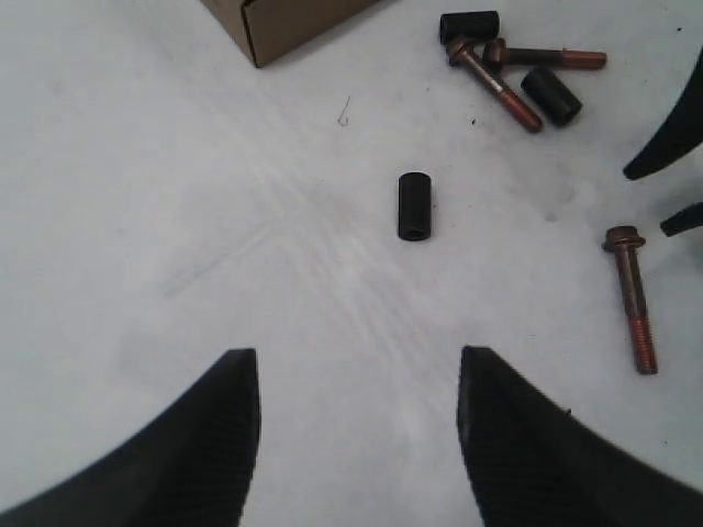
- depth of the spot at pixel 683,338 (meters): 0.27
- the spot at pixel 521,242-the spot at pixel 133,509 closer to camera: spot at pixel 133,509
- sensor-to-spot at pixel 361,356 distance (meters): 0.26
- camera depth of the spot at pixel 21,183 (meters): 0.30
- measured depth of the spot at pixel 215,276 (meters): 0.28
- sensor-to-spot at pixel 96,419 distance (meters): 0.25
